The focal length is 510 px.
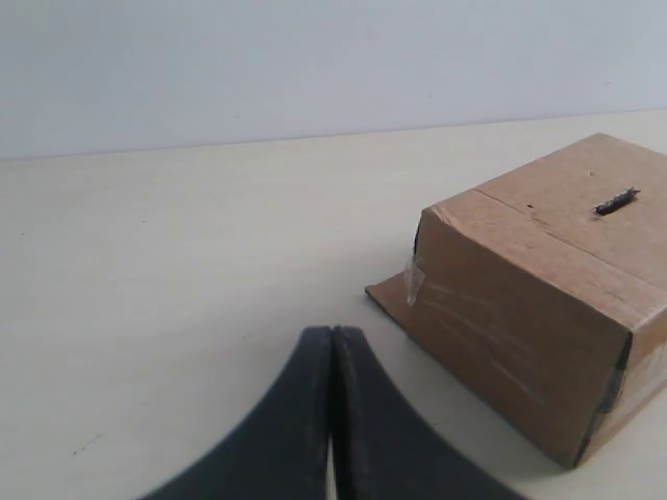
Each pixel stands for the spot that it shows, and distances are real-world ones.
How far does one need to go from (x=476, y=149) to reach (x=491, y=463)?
0.429 m

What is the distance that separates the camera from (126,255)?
0.461 metres

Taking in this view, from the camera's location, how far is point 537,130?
685 millimetres

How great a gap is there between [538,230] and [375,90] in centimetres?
40.9

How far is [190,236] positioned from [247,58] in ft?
0.795

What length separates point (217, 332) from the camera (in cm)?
37.7

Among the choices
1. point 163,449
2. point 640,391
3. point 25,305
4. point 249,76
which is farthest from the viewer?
point 249,76

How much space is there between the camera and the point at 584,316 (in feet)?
0.799

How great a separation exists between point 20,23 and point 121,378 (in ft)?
1.360

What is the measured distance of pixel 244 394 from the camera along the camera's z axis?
0.331 m

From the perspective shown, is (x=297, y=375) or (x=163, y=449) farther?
(x=163, y=449)

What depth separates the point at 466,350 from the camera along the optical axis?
0.318 meters

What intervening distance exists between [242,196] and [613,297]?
1.262 ft

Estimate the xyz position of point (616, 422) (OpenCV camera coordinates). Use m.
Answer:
(0.153, 0.105, 0.279)

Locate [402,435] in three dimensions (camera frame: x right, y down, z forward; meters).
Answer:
(0.010, 0.030, 0.074)

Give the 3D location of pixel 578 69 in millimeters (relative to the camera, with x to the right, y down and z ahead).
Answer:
(330, -211, 692)

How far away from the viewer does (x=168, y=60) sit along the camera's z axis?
23.28 inches

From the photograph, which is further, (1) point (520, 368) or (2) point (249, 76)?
(2) point (249, 76)

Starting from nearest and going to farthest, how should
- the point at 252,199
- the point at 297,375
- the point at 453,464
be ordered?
the point at 453,464 → the point at 297,375 → the point at 252,199

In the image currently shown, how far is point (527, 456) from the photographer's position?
289mm

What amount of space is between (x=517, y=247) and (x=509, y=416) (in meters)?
0.104

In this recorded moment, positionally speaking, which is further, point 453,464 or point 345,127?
point 345,127

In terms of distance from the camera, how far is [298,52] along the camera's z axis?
0.612 m
